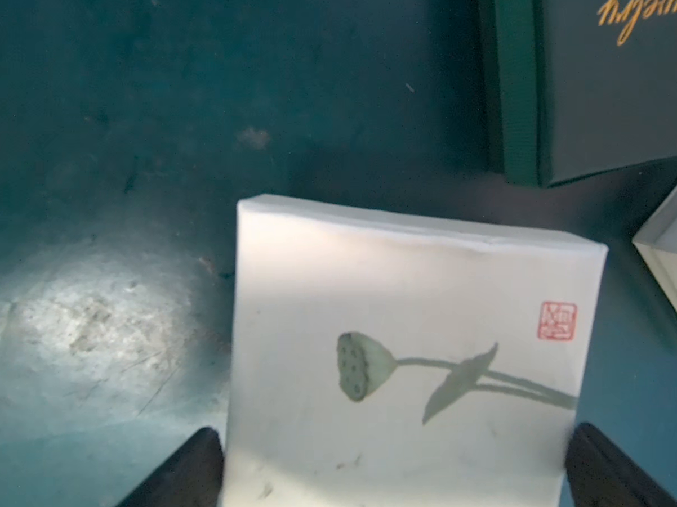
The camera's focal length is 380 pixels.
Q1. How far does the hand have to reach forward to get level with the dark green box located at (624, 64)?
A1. 5.8 cm

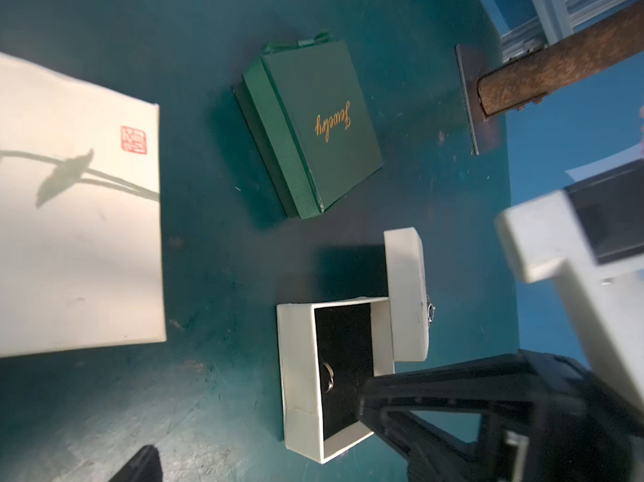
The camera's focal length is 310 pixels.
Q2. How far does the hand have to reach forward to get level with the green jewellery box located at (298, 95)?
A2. 13.5 cm

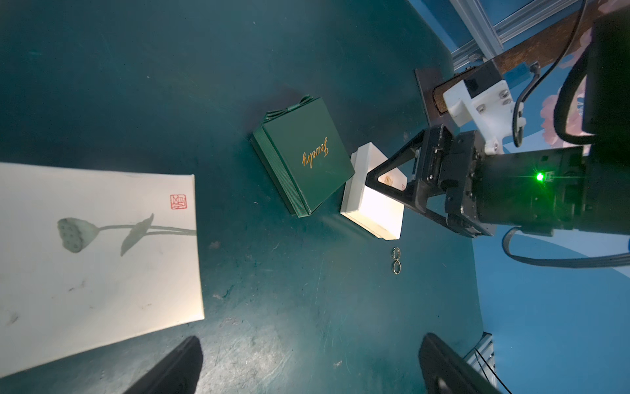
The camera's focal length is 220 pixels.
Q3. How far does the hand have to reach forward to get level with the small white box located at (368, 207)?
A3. 16.2 cm

